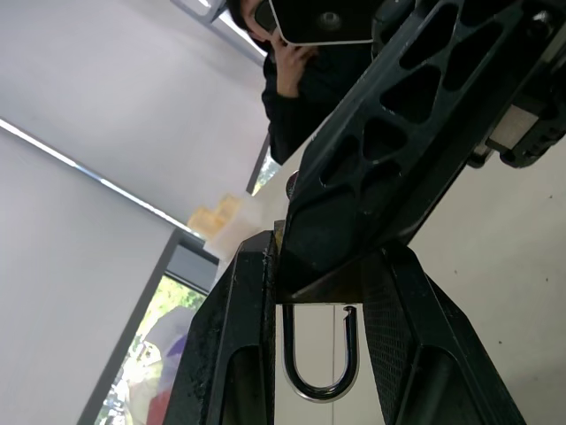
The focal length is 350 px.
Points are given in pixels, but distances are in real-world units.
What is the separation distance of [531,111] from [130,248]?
91.5 centimetres

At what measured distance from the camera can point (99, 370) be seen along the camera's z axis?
684 mm

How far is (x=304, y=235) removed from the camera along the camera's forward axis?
7.7 cm

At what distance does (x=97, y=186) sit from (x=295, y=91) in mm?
573

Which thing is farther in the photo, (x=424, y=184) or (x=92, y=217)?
(x=92, y=217)

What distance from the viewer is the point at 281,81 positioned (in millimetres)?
884

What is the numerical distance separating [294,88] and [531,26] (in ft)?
2.892

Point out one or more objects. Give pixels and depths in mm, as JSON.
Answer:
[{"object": "thin silvery U-shaped shackle", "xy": [320, 392], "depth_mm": 102}]

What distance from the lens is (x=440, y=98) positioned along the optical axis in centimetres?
6.6

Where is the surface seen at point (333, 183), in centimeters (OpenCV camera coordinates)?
(1.1, -0.7, 7.3)

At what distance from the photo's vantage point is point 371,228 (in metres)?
0.071

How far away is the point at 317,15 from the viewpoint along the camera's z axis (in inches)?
4.67

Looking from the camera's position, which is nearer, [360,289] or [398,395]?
[398,395]

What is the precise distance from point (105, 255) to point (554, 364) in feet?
2.851

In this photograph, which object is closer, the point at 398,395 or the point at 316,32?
the point at 398,395

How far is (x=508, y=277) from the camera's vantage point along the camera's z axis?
214 mm

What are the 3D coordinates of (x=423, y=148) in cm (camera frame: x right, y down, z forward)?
(2.6, -1.3, 6.5)

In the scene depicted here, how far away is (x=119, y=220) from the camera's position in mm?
897
